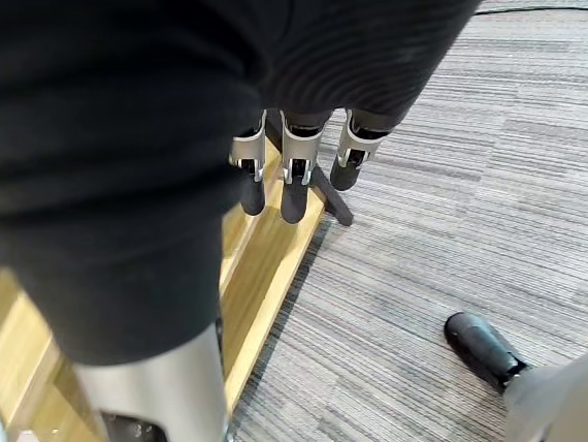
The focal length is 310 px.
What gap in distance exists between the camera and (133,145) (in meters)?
0.041

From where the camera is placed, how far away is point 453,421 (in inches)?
19.08

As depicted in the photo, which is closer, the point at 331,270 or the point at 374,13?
the point at 374,13

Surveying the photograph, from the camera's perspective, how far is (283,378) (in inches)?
23.95

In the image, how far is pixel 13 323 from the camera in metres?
0.289

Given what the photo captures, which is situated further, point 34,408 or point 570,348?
point 570,348

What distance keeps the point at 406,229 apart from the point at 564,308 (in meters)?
0.249

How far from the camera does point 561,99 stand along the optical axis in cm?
56.8

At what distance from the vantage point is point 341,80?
0.069 m

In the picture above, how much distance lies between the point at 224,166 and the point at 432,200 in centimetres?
60.9

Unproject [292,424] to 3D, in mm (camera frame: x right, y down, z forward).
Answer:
(-4, 380, 573)

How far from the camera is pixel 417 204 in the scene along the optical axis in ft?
1.995

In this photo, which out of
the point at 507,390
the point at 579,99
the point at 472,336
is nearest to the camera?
the point at 507,390

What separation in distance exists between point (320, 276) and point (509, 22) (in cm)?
62.8

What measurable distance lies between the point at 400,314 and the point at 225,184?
1.871 feet

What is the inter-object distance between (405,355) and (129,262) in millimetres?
579

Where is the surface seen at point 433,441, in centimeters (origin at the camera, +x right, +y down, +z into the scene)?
(21.4, 34.0, 48.6)

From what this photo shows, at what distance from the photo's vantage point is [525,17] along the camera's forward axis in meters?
0.638

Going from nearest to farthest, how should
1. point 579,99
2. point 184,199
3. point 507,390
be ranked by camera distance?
1. point 184,199
2. point 507,390
3. point 579,99

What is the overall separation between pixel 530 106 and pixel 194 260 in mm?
718

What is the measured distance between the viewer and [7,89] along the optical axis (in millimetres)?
33

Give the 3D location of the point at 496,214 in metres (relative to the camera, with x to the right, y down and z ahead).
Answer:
(0.340, -0.011, 0.552)

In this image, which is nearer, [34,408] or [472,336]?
[34,408]
